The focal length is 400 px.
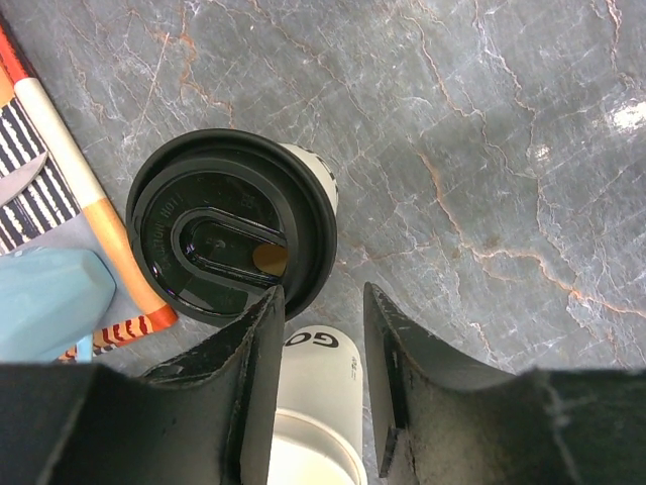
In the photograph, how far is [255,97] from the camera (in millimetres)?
258

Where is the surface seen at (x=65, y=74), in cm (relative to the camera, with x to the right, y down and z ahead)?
(-18.7, -12.0, 27.7)

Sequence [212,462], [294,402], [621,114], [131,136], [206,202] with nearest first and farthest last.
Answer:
1. [212,462]
2. [206,202]
3. [294,402]
4. [621,114]
5. [131,136]

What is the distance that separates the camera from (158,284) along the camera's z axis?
16.3cm

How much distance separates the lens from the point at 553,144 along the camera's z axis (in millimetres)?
235

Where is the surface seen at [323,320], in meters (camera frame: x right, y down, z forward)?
(-0.004, 0.058, 0.298)

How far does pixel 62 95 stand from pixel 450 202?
0.28 metres

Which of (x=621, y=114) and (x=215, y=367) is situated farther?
(x=621, y=114)

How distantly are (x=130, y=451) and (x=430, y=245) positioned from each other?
242mm

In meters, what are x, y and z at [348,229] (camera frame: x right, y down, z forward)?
(0.014, -0.010, 0.274)

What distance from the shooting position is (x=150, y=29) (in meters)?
0.26

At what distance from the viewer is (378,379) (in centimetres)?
11.1

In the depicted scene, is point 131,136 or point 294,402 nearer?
point 294,402

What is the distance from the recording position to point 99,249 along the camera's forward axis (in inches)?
12.15

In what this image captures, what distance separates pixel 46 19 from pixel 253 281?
258 mm

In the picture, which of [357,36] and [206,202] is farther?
[357,36]

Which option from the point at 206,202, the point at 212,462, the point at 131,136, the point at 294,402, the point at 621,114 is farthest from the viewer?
the point at 131,136

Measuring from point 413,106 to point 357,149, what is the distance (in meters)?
0.04

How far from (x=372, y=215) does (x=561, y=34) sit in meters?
0.15

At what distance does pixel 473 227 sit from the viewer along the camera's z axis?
0.847 ft

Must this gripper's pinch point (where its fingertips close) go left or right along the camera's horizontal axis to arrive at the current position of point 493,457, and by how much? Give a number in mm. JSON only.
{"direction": "right", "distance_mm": 19}

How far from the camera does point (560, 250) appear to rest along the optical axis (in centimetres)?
25.2

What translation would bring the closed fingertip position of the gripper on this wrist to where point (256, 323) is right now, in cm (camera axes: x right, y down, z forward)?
(-1.7, 0.2, -4.6)

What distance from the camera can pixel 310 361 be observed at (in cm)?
24.4

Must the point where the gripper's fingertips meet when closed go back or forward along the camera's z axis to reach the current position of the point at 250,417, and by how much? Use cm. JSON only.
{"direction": "back", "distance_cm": 6.2}

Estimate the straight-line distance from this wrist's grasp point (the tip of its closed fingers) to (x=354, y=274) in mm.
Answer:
135

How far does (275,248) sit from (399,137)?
13.5 centimetres
